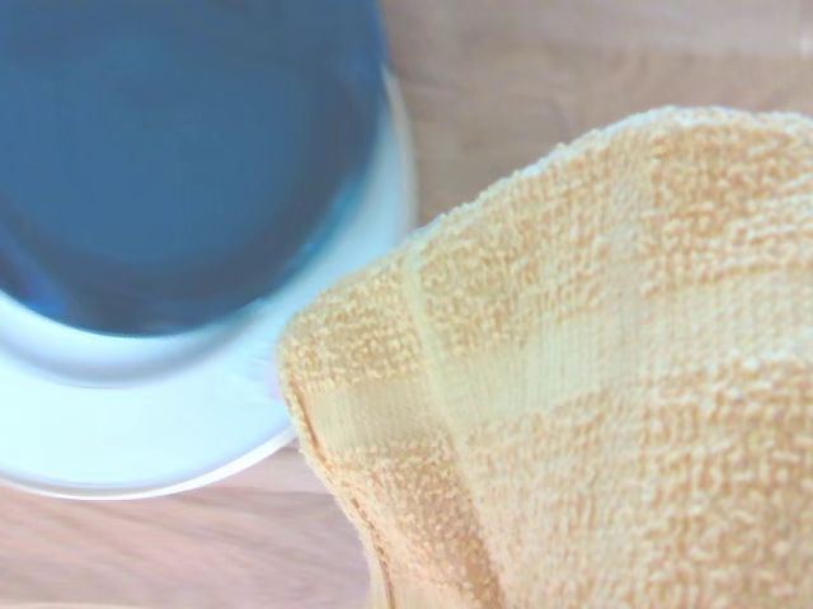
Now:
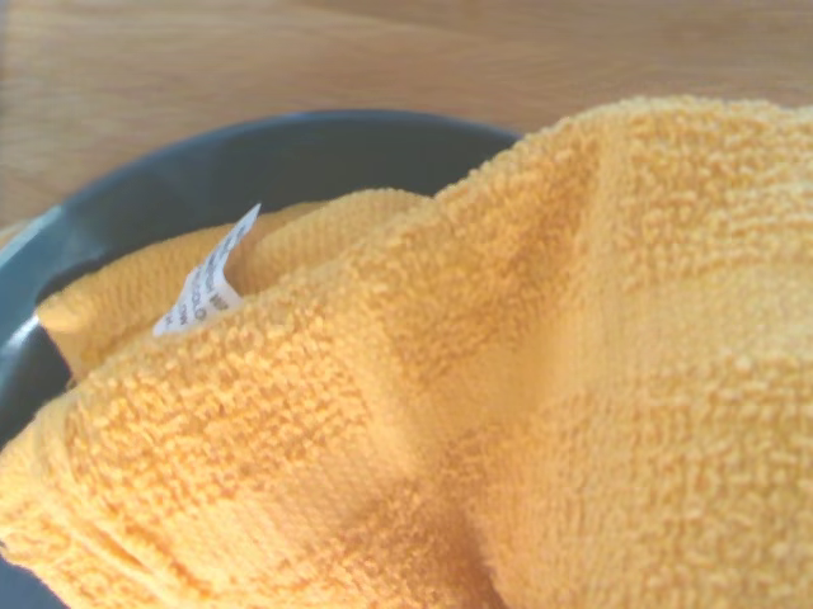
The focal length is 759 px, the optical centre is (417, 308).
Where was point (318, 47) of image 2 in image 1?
out of view
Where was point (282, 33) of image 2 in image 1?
out of view
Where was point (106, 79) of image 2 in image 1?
out of view
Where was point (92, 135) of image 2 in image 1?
out of view
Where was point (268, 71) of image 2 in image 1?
out of view
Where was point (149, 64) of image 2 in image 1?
out of view
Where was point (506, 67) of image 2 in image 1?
out of view
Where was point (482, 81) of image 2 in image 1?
out of view
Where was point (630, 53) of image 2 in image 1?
out of view
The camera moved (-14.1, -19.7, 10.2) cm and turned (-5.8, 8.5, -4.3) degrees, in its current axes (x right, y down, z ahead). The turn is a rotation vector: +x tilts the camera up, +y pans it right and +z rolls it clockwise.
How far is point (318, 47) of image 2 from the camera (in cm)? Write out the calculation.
Match in image 1: out of view, so can't triangulate
Depth ≈ 19.1 cm
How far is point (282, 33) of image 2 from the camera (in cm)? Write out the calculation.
Match in image 1: out of view, so can't triangulate
Depth ≈ 19.0 cm
